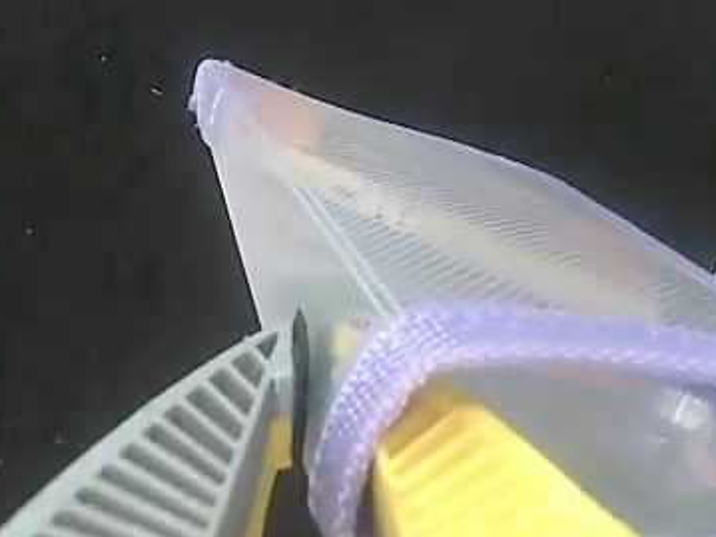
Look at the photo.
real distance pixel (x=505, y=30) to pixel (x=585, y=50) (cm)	3.4
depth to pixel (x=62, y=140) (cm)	29.6
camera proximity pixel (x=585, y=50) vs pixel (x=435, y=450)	pixel (x=435, y=450)
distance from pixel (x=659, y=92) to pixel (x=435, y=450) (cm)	27.9
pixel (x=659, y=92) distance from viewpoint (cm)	34.9
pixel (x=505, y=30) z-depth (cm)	33.6
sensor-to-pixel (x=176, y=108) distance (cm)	30.5
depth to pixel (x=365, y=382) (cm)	11.4
